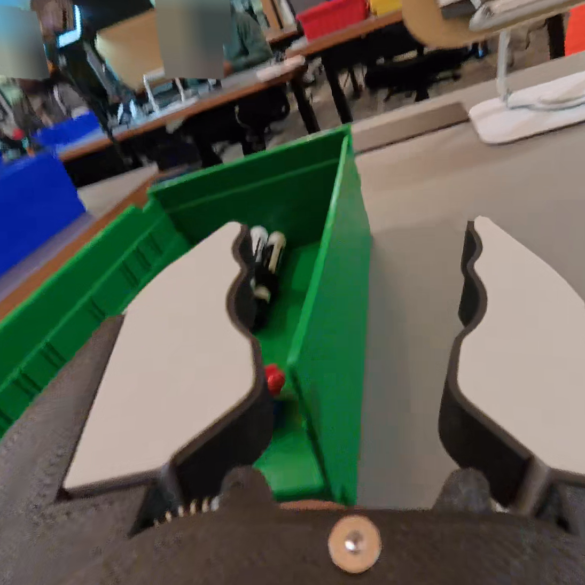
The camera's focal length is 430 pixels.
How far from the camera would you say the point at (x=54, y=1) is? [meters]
about 1.786 meters
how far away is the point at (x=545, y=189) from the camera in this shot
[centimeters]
about 34.5 centimeters
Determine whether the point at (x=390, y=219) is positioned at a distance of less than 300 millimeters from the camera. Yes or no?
no
